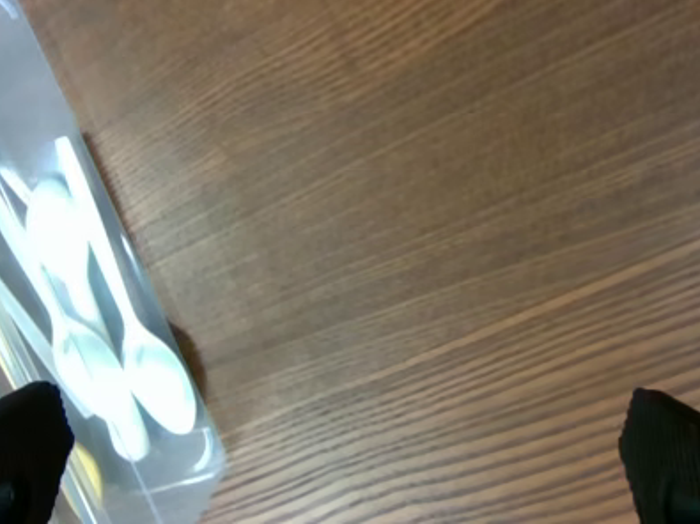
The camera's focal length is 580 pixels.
1. Distance, please: fingertips to the white plastic utensil seen at <155, 367>. Report lengths in m. Answer in a sentence.
The distance from the fingertips to the white plastic utensil seen at <155, 367> is 0.241 metres.
